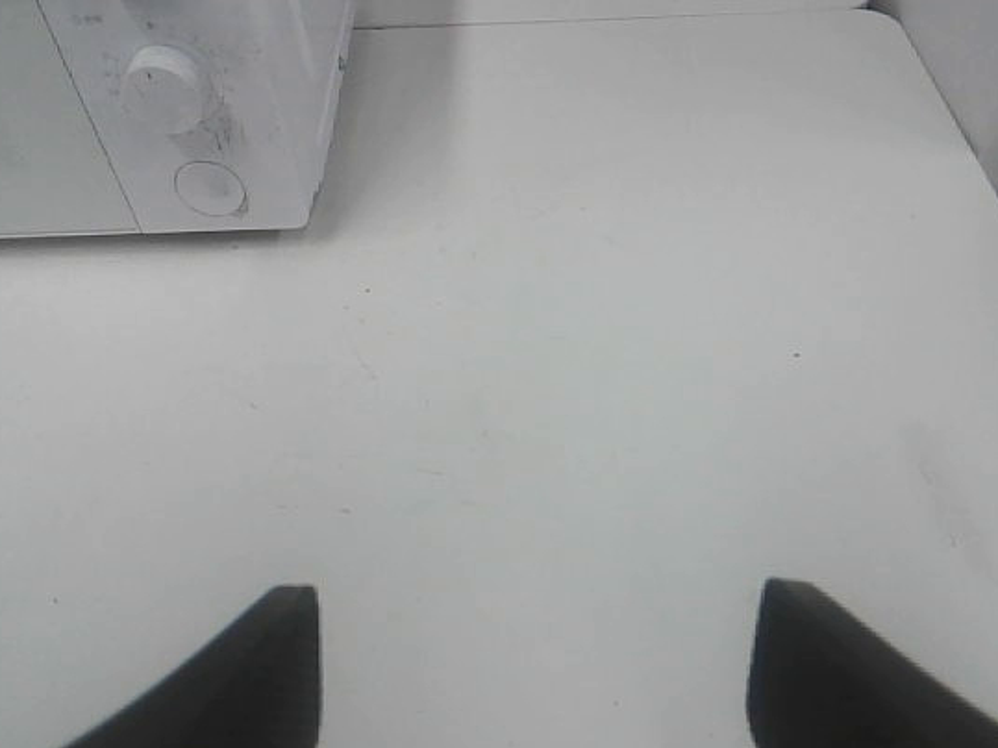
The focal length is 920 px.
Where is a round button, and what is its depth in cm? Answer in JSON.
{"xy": [212, 189], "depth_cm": 49.7}
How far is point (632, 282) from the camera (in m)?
0.514
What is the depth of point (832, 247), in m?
0.531
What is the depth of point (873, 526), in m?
0.411
